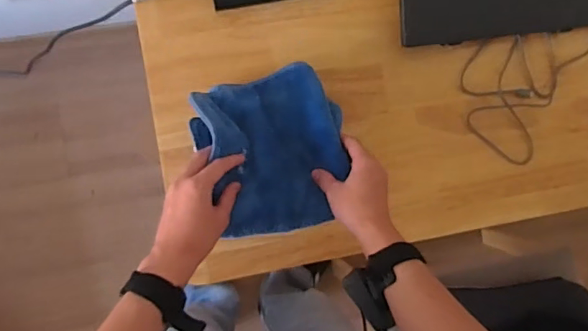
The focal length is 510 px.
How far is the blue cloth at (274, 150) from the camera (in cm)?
63.8
